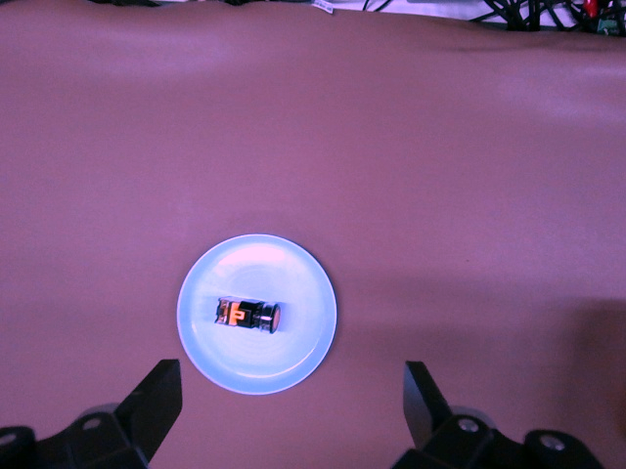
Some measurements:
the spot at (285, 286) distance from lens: 45.4 cm
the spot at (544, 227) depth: 45.7 cm
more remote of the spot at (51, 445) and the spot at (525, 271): the spot at (525, 271)
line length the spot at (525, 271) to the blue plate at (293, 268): 28.0 cm
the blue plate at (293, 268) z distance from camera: 45.2 cm
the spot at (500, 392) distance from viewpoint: 44.9 cm
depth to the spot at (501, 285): 45.5 cm
